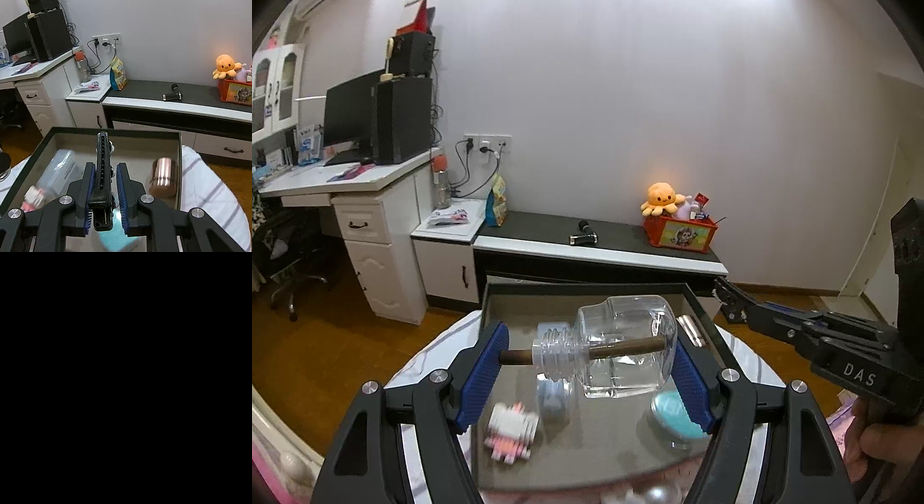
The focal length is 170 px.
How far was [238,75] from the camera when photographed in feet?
2.755

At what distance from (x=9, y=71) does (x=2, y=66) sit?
692mm

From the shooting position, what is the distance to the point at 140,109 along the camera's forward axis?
3.368 ft

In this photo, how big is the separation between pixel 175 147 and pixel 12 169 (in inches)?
15.04

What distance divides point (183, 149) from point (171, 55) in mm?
965

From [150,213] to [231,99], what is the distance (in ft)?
3.686

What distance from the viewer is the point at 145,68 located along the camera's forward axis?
1246mm

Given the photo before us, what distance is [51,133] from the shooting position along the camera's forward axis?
0.353 m

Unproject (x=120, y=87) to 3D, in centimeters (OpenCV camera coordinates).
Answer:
(-3.4, -29.1, 123.1)

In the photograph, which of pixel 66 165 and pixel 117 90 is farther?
pixel 117 90

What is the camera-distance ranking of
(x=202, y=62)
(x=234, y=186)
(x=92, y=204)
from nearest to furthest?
(x=92, y=204)
(x=234, y=186)
(x=202, y=62)

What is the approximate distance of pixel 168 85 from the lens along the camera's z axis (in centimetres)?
118.9

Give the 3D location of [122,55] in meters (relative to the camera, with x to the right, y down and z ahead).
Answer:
(-0.016, -0.553, 1.227)

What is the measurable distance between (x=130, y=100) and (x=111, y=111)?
0.164m

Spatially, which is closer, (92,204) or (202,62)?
(92,204)

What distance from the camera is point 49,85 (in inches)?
40.43

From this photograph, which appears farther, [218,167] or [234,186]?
[218,167]

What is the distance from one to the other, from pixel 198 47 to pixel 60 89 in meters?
1.037

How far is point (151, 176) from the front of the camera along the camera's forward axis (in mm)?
270

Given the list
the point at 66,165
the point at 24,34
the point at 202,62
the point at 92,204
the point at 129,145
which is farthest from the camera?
the point at 24,34

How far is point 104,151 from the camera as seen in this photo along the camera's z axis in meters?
0.128

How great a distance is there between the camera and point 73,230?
0.060 m

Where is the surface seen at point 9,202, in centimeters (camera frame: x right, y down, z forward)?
(-20.3, 13.9, 22.3)
